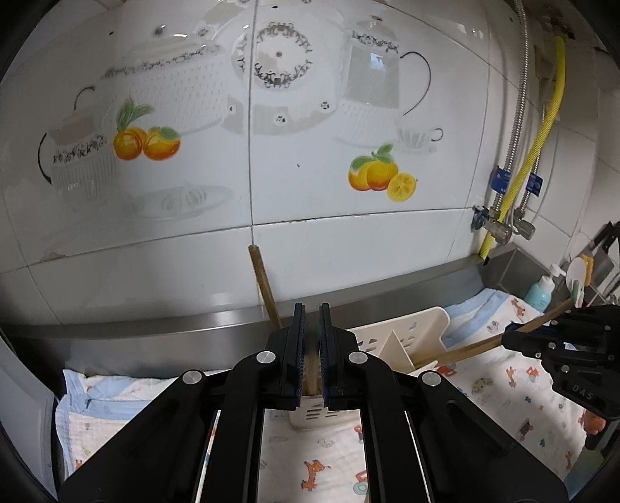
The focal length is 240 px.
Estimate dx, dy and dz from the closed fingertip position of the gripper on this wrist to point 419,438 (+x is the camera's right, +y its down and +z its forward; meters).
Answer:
(0.030, 0.018, -0.084)

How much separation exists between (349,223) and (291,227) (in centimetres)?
6.8

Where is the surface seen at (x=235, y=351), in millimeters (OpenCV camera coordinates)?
(-101, 131, 279)

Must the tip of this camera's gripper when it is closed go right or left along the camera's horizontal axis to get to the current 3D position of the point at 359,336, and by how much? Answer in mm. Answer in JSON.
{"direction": "right", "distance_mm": 49}

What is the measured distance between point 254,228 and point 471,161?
0.323 metres

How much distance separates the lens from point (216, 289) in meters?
0.257

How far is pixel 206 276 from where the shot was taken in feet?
0.799

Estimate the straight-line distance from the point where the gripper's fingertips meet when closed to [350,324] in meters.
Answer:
0.218

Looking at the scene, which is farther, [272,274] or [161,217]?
[272,274]

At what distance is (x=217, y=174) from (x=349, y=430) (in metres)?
0.337

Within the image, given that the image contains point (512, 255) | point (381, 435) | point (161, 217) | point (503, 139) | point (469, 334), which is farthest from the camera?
point (512, 255)

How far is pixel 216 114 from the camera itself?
16.3 centimetres

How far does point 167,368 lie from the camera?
25.8 centimetres

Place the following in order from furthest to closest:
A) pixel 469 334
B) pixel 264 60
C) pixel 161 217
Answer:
1. pixel 469 334
2. pixel 161 217
3. pixel 264 60

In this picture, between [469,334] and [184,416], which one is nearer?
[184,416]

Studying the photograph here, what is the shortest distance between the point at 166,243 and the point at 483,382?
0.507 meters

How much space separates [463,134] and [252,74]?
277 mm

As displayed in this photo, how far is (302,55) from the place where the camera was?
155mm

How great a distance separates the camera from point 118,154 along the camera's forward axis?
0.471 ft

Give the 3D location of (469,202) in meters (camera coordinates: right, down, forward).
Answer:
(0.263, -0.080, 0.332)

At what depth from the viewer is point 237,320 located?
0.263m

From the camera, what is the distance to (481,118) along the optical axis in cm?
24.8

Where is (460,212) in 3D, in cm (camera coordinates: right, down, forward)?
(24.2, -6.2, 33.5)

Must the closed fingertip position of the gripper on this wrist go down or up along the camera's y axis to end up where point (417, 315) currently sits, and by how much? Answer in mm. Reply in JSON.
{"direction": "down", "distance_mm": 41}

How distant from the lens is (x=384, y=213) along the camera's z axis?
0.281 m

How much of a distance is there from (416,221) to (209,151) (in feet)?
0.882

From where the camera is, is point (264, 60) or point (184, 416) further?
point (264, 60)
